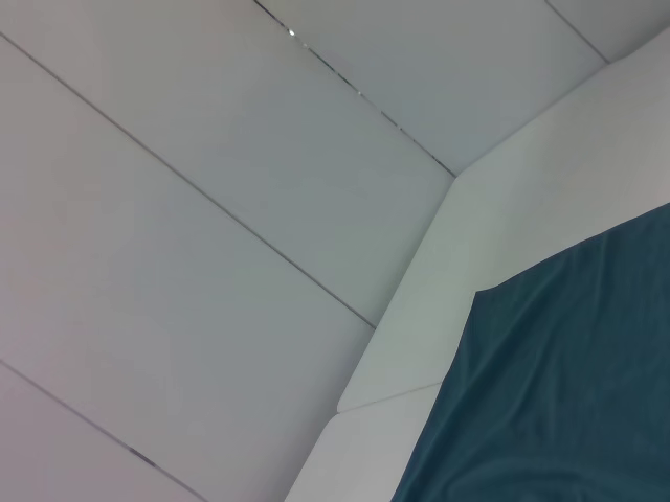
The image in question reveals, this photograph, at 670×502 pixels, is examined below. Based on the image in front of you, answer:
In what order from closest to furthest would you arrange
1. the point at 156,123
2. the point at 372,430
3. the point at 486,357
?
1. the point at 486,357
2. the point at 372,430
3. the point at 156,123

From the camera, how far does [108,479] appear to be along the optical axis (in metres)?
0.963

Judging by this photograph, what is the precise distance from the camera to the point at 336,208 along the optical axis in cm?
127.4

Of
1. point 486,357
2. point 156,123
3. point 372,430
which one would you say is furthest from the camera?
point 156,123

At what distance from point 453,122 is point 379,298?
391 millimetres

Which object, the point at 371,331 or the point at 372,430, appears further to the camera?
the point at 371,331

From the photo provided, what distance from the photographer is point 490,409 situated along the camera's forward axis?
24.66 inches

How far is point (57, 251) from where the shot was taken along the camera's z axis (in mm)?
1020

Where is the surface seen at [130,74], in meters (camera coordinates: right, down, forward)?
(-0.379, -0.324, 1.150)

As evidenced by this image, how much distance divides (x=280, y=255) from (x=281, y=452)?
353mm

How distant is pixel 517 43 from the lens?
1.110 metres

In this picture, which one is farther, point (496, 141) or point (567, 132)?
point (496, 141)

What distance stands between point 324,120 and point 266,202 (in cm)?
23.1

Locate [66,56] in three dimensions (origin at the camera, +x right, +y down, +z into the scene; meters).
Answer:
(-0.473, -0.342, 1.105)

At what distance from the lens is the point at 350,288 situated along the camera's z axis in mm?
1241

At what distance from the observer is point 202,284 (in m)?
1.113

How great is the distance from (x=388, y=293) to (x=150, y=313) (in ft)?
1.528

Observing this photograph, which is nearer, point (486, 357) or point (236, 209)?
point (486, 357)

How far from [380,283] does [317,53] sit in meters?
0.498

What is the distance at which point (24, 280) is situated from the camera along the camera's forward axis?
0.986 meters

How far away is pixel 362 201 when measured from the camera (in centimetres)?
130.5

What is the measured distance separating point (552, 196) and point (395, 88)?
53.0 centimetres

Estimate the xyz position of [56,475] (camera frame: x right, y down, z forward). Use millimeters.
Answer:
(-414, 322, 931)
